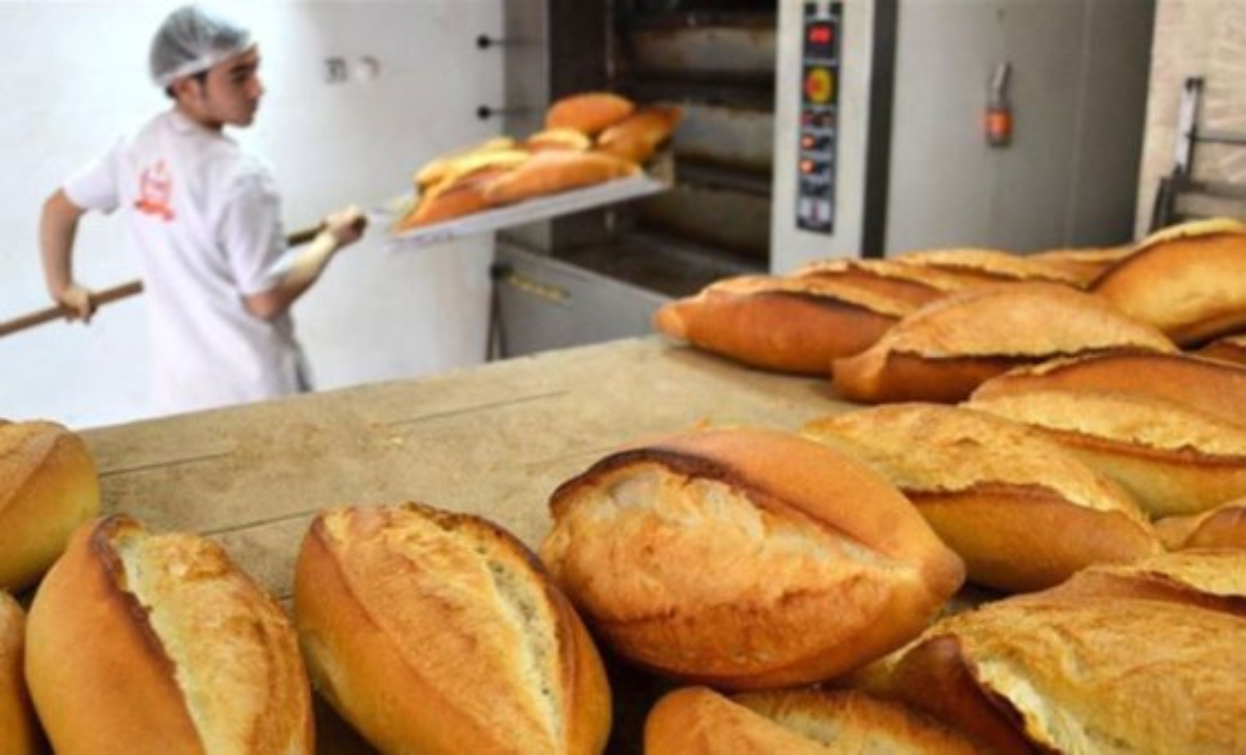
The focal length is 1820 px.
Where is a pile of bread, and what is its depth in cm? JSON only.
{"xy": [543, 157], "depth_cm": 338.0}
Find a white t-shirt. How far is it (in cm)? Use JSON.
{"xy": [199, 260], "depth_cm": 334.2}
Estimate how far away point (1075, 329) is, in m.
2.25
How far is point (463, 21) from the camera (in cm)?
423.7
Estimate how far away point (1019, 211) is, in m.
3.17
